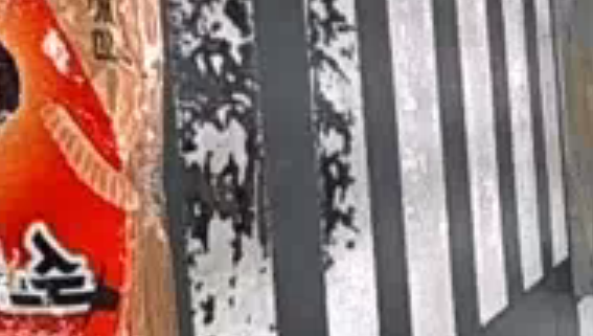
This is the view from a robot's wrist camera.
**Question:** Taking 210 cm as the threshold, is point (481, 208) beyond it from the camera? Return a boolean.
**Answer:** true

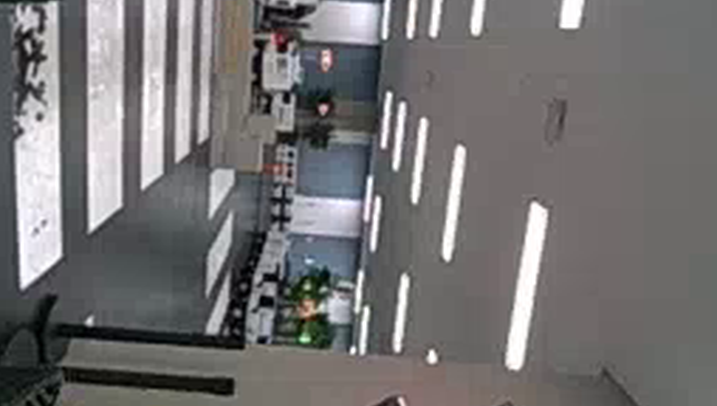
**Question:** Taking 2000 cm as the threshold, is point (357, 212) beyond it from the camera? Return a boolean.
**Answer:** false

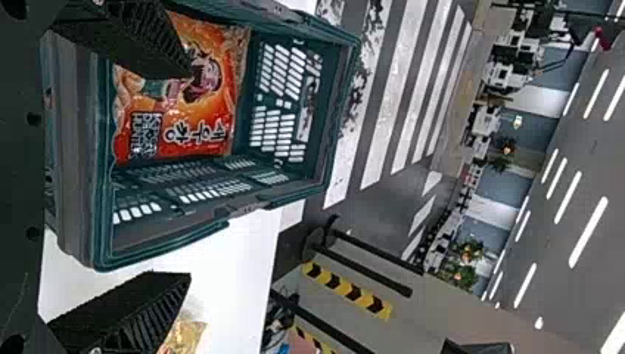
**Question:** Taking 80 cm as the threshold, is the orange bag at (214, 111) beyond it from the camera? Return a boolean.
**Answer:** false

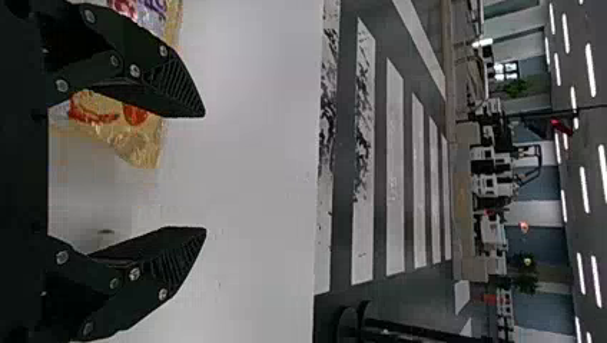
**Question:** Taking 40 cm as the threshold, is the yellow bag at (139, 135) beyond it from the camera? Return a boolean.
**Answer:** false

